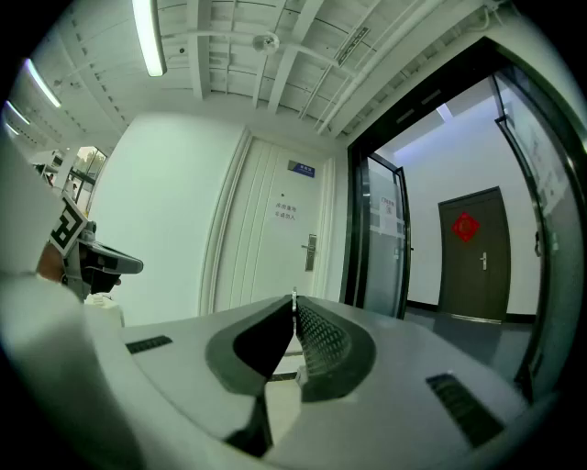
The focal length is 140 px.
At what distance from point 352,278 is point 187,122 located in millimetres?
2278

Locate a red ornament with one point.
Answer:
(464, 226)

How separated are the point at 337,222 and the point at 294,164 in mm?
730

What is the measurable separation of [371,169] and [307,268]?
4.428ft

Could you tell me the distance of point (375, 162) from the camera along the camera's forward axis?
149.1 cm

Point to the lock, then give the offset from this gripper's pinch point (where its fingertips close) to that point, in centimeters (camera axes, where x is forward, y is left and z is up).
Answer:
(310, 251), offset (114.2, -14.9, -13.2)

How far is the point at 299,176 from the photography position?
4.377ft

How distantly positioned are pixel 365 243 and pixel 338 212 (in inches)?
16.19

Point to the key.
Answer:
(294,296)

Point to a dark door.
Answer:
(472,253)

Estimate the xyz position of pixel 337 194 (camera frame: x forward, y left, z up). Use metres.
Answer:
(1.414, -0.449, 0.399)

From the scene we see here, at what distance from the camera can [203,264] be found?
91.6cm

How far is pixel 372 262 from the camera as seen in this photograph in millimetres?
1216

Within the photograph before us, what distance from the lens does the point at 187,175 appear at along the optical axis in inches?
37.65

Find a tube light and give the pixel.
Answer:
[148, 36]

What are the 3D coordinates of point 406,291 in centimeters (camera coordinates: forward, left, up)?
(128.0, -130.0, -69.5)

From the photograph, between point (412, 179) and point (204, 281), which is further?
point (412, 179)

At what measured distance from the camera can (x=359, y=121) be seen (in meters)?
1.43

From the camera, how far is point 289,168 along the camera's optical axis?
4.302 ft

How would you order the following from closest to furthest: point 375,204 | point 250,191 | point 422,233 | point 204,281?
point 204,281 → point 250,191 → point 375,204 → point 422,233

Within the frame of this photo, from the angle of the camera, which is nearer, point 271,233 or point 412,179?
point 271,233

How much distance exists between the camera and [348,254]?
1277 mm
